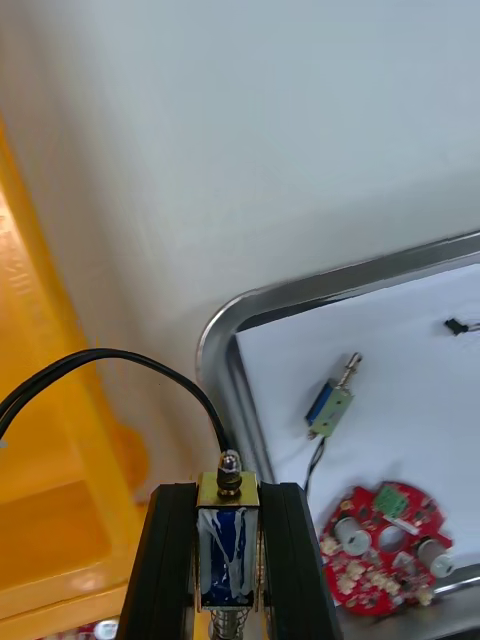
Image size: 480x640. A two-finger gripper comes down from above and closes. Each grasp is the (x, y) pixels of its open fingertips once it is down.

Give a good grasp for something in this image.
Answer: [[306, 381], [356, 407]]

